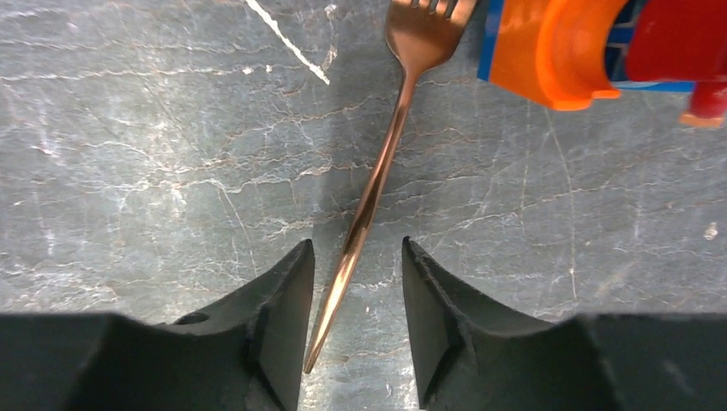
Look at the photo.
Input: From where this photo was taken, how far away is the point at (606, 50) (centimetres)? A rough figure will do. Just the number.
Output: 11
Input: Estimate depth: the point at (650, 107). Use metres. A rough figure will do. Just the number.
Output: 0.15
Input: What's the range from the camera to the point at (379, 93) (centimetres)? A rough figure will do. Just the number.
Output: 13
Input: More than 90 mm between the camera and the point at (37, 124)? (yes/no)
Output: yes
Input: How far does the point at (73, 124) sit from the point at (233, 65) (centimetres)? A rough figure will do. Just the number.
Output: 6
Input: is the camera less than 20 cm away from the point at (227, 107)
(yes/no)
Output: yes
